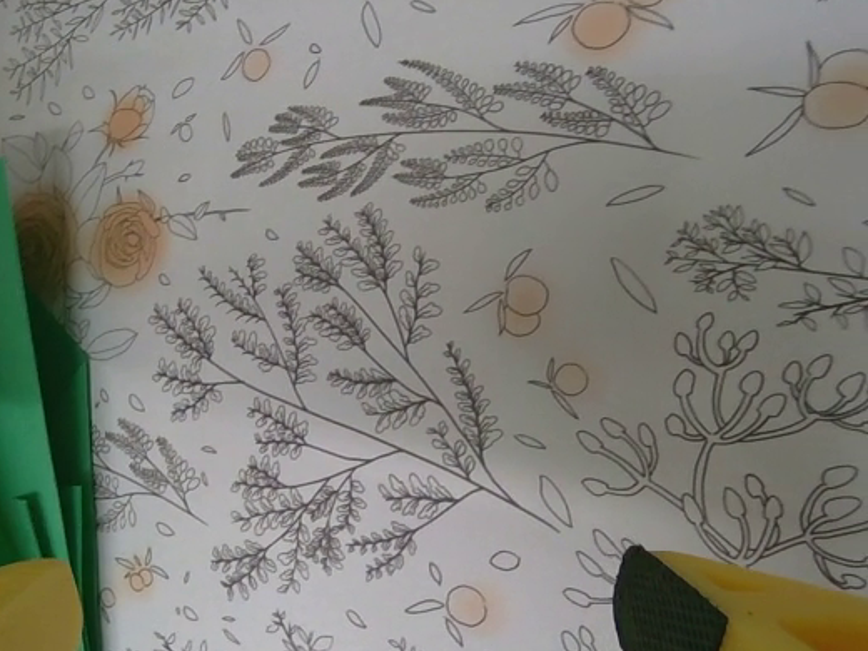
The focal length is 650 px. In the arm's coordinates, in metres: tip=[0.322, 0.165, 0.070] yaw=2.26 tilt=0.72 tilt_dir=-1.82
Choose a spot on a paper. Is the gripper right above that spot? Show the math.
Paper: at (351, 194)
Going straight down, the gripper lands at: (468, 523)
Gap right in the image ~ -0.027 m
Gap up in the image ~ 0.079 m
Image right, in the arm's axes = (cos(yaw), sin(yaw)) = (cos(2.26), sin(2.26)) = (-0.636, 0.772)
Image up, in the arm's axes = (-sin(yaw), cos(yaw)) = (-0.772, -0.636)
Move = gap right * image right + gap up * image up = -0.027 * (-0.636, 0.772) + 0.079 * (-0.772, -0.636) = (-0.044, -0.071) m
Target = tip + move = (0.322, 0.165) + (-0.044, -0.071) = (0.278, 0.094) m
Length of the move = sqrt((-0.044)**2 + (-0.071)**2) = 0.084 m
Lined up (within 0.02 m)? 0.084 >= 0.02, so no
